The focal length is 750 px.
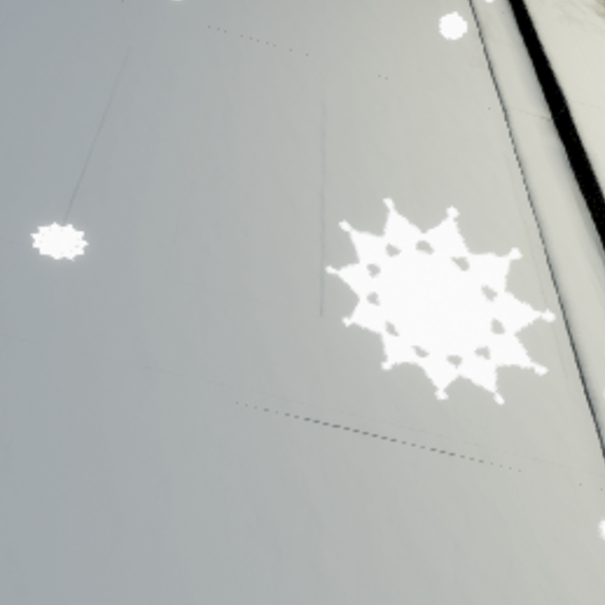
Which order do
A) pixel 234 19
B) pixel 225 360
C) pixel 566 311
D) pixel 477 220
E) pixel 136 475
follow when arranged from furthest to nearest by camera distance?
pixel 234 19 > pixel 477 220 > pixel 566 311 > pixel 225 360 > pixel 136 475

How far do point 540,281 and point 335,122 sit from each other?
1.66 meters

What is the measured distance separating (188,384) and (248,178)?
4.77ft

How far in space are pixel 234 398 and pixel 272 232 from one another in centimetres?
107

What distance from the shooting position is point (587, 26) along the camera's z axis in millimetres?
6762

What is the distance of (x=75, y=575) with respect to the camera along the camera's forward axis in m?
2.89

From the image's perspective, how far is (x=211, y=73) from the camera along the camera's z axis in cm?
492

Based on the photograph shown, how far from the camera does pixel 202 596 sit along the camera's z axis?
9.88 ft

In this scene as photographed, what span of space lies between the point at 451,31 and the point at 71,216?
223cm

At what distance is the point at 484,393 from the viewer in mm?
4054

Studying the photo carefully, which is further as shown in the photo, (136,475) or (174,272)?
(174,272)

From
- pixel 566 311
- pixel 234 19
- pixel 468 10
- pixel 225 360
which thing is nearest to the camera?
pixel 225 360

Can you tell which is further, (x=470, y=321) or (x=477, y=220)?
(x=477, y=220)

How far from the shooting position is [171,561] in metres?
3.04

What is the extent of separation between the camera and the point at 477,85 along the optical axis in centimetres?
596

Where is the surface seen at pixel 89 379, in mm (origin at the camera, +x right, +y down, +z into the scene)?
(-927, 308, 3327)

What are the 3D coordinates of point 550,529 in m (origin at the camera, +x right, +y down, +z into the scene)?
(1.09, 0.96, 3.73)

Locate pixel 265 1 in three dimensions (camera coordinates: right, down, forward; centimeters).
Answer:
(-30, -246, 574)

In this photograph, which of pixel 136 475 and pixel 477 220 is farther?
pixel 477 220

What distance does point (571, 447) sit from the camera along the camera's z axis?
4.04 m

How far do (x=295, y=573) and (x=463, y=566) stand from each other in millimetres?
748

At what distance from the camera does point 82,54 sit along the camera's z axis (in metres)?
4.58

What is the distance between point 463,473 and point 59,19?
370 centimetres
